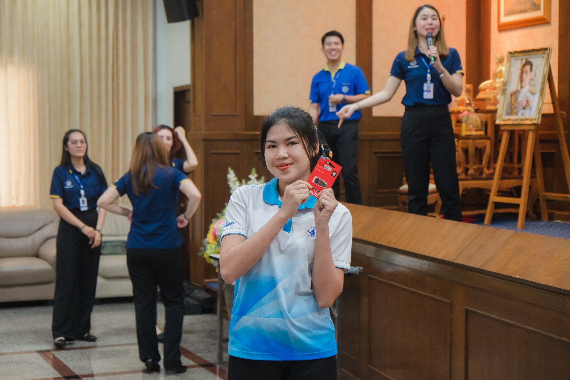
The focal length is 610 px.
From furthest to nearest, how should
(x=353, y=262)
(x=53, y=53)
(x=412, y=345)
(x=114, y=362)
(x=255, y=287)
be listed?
(x=53, y=53) → (x=114, y=362) → (x=353, y=262) → (x=412, y=345) → (x=255, y=287)

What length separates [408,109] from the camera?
4.15 m

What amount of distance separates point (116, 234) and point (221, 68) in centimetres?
234

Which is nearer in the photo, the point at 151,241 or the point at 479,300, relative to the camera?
the point at 479,300

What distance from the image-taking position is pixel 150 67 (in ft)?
26.7

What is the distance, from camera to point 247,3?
6.18m

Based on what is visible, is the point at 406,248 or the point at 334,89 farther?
the point at 334,89

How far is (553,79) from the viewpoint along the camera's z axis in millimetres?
6246

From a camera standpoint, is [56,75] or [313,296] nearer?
[313,296]

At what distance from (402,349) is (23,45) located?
6306mm

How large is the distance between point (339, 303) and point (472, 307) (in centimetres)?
105

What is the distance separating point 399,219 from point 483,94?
3.35 metres

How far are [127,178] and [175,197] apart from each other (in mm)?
333

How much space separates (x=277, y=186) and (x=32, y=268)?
526 centimetres

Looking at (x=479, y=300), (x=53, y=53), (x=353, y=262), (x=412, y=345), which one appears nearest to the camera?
(x=479, y=300)

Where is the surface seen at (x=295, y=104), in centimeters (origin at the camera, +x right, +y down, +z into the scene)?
(12, -93, 658)

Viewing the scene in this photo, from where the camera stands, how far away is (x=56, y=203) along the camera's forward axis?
4.57m

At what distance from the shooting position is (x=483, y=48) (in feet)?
23.6

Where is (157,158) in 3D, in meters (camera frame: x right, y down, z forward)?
(-0.82, -0.20, 3.93)

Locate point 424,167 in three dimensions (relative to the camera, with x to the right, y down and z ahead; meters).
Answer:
(0.95, -0.15, 4.15)

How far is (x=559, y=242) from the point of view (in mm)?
2395

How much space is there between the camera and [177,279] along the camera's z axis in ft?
12.9

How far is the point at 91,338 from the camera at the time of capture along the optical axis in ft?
16.2
